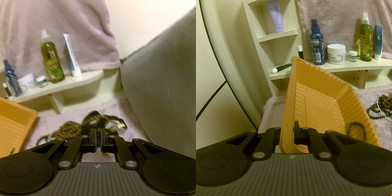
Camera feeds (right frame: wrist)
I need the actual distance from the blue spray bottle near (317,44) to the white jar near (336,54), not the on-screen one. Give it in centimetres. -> Just about 6.6 centimetres.
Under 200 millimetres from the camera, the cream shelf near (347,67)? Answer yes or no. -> No.
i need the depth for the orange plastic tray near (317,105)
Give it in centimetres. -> Depth: 27.8 centimetres.
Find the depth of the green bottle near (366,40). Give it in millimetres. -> Roughly 276 millimetres.
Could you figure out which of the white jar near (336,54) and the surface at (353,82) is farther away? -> I'd go with the surface at (353,82).
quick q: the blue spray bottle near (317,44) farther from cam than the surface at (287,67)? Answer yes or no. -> No.
